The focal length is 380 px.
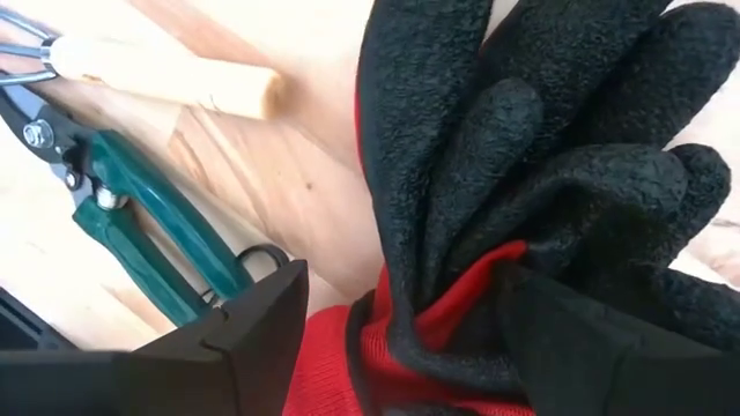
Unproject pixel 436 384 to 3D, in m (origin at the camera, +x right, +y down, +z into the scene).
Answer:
(0.019, 0.048, 0.102)

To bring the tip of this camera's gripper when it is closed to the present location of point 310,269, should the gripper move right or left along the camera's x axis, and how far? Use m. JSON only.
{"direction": "left", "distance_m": 0.035}

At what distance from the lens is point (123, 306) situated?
0.201 m

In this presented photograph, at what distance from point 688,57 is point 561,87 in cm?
2.5

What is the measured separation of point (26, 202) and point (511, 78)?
0.790 ft

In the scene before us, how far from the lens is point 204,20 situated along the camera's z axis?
136 mm

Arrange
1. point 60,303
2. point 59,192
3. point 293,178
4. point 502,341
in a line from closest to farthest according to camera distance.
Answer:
point 502,341
point 293,178
point 59,192
point 60,303

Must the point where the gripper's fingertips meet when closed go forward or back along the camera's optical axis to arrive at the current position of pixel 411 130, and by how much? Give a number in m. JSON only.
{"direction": "back", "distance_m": 0.022}

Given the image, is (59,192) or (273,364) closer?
(273,364)

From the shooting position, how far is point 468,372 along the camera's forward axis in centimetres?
9.7

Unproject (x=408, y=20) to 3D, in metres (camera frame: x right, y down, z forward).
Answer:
(0.009, -0.039, 0.077)

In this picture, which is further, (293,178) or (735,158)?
(293,178)

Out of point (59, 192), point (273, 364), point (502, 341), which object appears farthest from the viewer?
point (59, 192)

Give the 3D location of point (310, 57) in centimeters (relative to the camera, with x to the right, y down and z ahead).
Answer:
(-2.0, -5.3, 12.9)

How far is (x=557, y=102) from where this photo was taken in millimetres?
86

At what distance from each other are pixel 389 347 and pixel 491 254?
3.8 centimetres

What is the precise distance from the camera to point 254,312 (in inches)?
2.77

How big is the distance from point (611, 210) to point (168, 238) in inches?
6.85

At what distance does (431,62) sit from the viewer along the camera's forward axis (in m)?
0.080

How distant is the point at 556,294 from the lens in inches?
3.19

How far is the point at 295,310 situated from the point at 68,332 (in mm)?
214

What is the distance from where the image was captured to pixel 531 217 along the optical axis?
9.3 cm

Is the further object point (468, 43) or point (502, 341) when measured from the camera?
point (502, 341)

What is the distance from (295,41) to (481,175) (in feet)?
0.274

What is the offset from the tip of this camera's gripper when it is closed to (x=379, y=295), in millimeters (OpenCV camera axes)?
(-6, 10, 16)

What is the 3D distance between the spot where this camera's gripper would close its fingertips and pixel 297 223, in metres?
0.060

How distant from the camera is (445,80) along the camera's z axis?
0.266 feet
